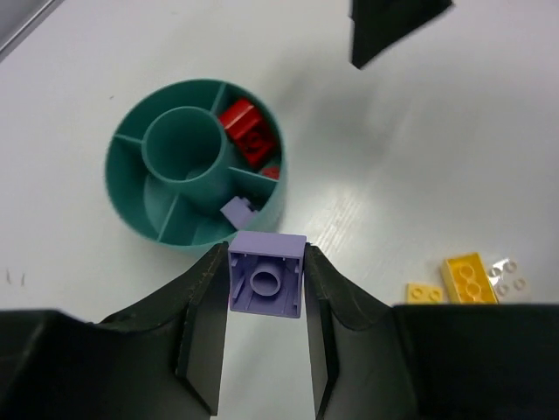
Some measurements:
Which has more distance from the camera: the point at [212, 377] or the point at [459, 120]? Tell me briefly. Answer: Probably the point at [459, 120].
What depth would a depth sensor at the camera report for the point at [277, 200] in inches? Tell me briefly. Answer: Somewhere near 11.0 inches.
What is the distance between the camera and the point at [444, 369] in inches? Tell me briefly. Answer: Roughly 1.2 inches.
